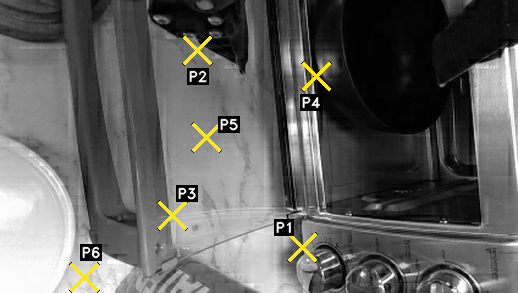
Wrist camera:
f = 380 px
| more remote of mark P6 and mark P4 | Mark P4. |
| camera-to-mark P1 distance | 399 mm. |
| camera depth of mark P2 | 342 mm. |
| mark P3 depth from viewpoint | 324 mm. |
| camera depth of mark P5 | 344 mm. |
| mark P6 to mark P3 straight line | 79 mm. |
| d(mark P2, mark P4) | 113 mm. |
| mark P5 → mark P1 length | 158 mm. |
